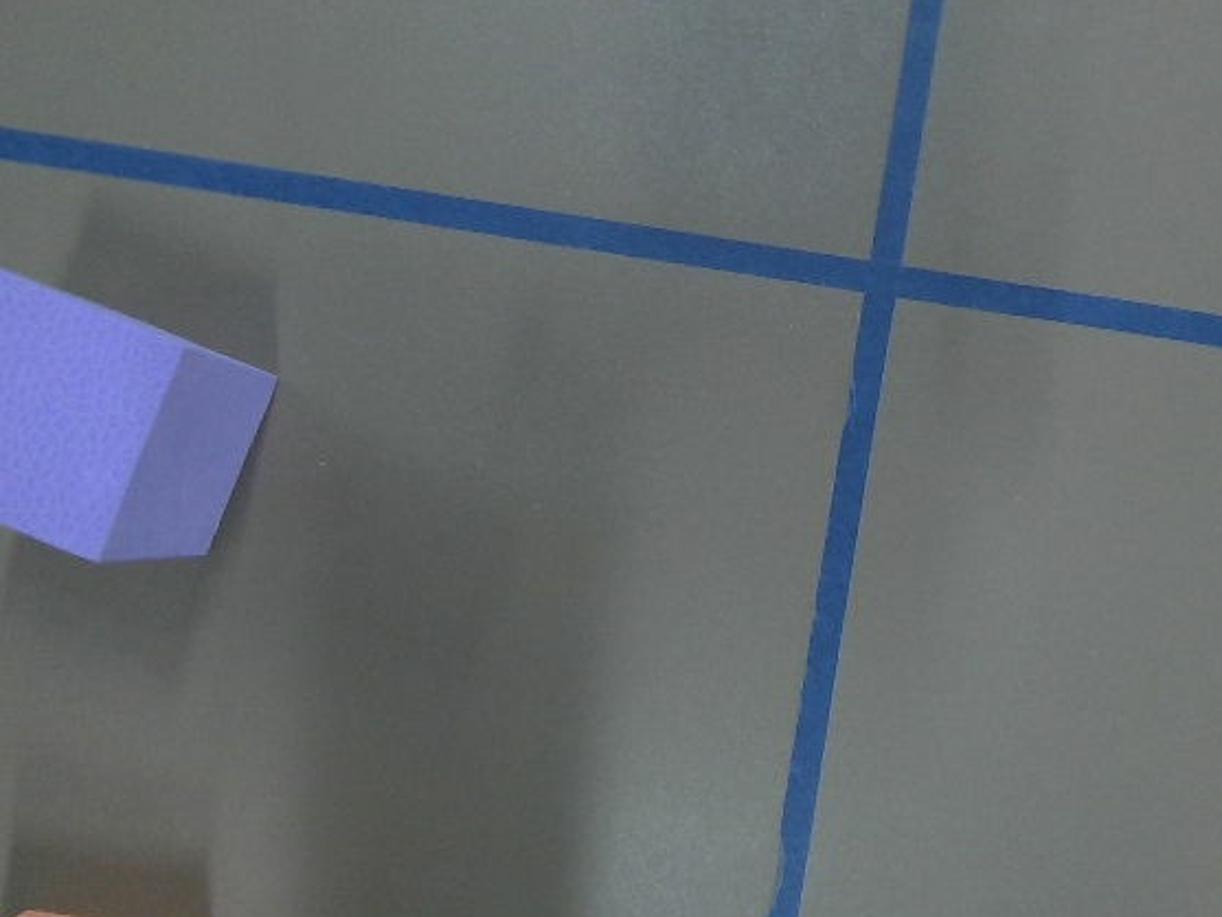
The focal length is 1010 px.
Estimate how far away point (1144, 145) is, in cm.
32.6
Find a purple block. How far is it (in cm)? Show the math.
Location: (112, 453)
Endpoints: (52, 544), (142, 320)
Apparent span = sqrt((142 - 52)^2 + (544 - 320)^2) = 241 px
Physical span ≈ 6.3 cm
Depth = focal length * physical span / apparent span = 1010 * 6.3 / 241 = 26.4 cm
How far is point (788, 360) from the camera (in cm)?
32.4
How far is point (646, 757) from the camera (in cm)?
32.5
